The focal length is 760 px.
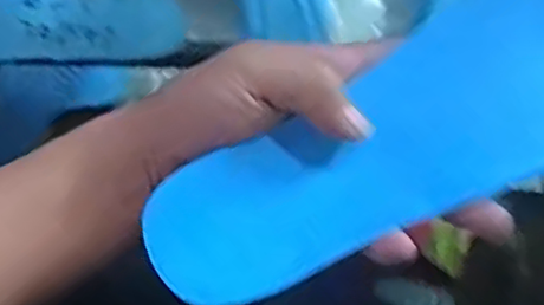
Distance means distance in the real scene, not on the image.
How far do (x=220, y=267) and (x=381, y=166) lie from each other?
8.2 centimetres

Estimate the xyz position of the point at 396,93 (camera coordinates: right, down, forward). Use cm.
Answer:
(5.4, -2.5, 33.6)

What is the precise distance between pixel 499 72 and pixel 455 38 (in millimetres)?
24

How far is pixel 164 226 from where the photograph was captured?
1.060ft

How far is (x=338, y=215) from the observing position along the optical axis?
33.0cm

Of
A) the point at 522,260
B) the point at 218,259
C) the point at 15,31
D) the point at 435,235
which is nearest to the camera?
the point at 218,259

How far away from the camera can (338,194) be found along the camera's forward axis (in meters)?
0.332

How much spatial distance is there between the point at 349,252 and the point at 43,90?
0.330m

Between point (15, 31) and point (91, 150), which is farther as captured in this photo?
point (15, 31)

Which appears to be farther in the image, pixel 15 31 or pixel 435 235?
pixel 435 235

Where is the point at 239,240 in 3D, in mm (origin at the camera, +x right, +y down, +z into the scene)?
(-14, 38, 328)

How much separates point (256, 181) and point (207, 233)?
0.031 metres

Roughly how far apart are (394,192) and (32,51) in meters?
0.328

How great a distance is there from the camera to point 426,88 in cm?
33.8

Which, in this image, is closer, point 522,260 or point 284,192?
point 284,192

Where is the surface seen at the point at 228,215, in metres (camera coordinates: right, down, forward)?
(-0.019, 0.027, 0.328)

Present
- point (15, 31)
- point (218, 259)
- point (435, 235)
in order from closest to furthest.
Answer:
point (218, 259) < point (15, 31) < point (435, 235)

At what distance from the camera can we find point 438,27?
0.344 metres

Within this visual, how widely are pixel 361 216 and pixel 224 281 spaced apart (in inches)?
2.55

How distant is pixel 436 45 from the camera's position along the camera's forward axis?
1.122 feet

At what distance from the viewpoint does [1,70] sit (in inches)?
21.30

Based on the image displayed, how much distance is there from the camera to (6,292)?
335 mm

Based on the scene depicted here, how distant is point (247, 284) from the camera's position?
326 mm
